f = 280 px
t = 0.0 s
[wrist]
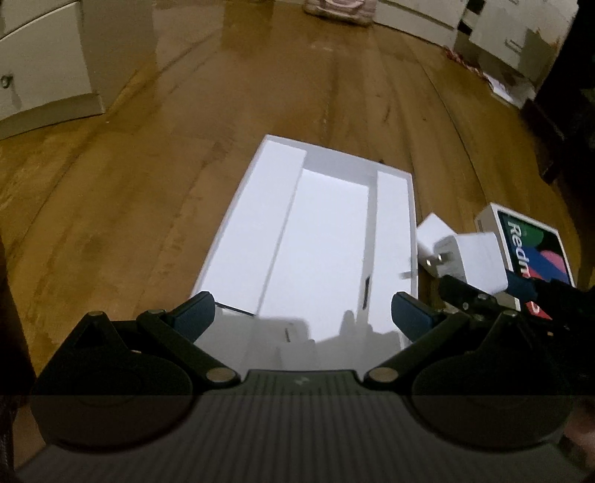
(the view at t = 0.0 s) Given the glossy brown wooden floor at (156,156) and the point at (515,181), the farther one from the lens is the point at (515,181).
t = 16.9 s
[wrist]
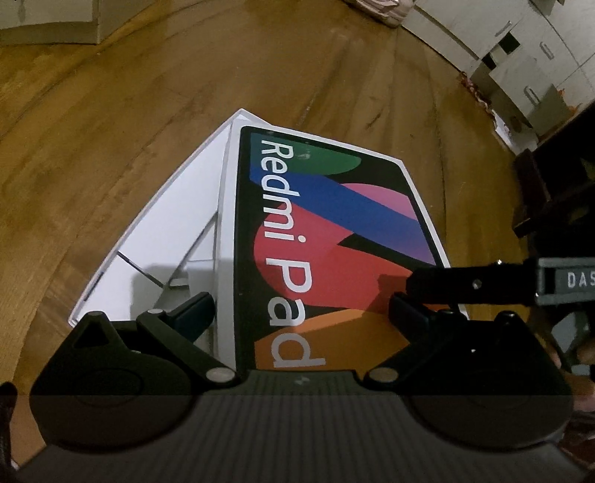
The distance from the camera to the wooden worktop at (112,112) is 9.3 in.
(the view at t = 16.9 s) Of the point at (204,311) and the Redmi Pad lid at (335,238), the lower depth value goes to the point at (204,311).
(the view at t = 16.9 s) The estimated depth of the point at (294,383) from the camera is 2.5 in.
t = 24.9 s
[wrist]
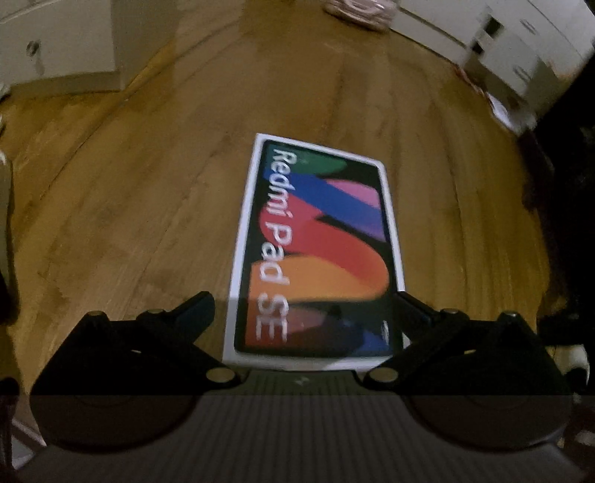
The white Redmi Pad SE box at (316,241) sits 11.2 in from the camera.
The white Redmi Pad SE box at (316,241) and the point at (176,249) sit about 5.8 in from each other.
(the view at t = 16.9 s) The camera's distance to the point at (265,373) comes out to 2.7 in.
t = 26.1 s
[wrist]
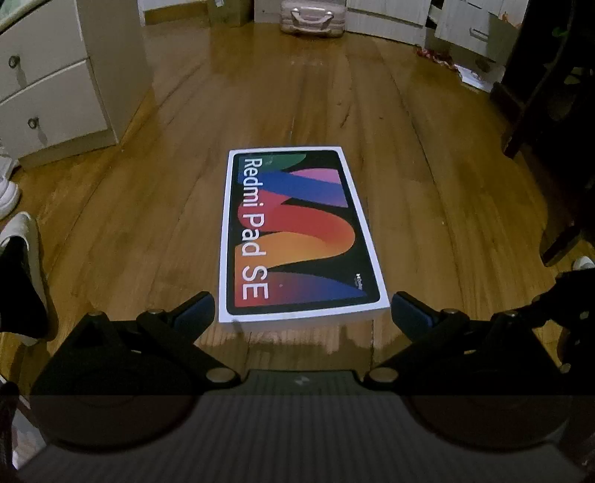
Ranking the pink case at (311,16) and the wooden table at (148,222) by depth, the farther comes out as the pink case.
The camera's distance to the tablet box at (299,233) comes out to 13.0 in.
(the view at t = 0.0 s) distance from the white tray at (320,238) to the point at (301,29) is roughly 29.1 in
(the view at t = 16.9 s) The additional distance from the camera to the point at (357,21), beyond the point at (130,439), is 24.7 in.
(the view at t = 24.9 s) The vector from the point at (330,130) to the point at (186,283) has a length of 12.9 in.
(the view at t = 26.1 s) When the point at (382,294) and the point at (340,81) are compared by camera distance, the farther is the point at (340,81).
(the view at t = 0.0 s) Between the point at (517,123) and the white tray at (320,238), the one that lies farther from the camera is the point at (517,123).
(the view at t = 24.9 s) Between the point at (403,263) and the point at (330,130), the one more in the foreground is the point at (403,263).
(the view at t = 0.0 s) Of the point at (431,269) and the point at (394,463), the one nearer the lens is the point at (394,463).
